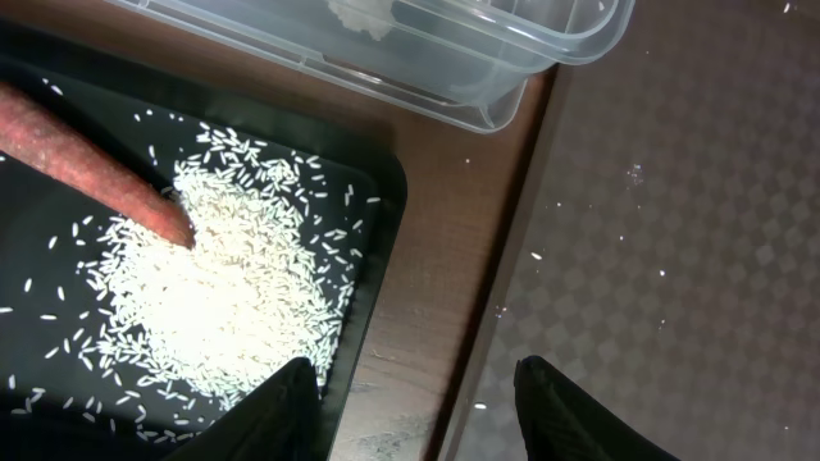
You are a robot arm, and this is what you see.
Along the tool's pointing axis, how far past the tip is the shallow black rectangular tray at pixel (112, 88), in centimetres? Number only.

14.9

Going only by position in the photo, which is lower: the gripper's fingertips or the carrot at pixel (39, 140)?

the gripper's fingertips

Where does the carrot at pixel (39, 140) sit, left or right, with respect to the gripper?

left

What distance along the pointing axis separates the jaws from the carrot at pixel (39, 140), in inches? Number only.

4.4

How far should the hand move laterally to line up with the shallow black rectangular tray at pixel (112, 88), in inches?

left: 6.0

